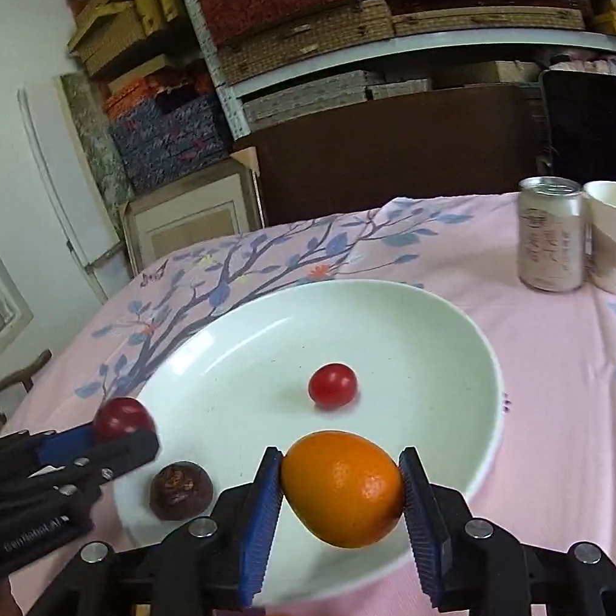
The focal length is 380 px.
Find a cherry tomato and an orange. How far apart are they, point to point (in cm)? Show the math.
Cherry tomato: pixel (333, 384), depth: about 23.4 cm
Orange: pixel (345, 489), depth: about 10.0 cm
Offset in the image plane: about 2.3 cm
Depth offset = 23.4 - 10.0 = 13.4 cm
Total distance = sqrt(offset in the image plane^2 + depth offset^2) = sqrt(2.3^2 + 13.4^2) = 13.6 cm
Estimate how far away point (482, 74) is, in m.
0.77
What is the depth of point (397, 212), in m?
0.47
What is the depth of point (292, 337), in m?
0.31
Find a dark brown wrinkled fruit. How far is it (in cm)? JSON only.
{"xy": [180, 489], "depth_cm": 19.3}
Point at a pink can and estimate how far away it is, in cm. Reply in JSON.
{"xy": [550, 233], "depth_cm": 25.0}
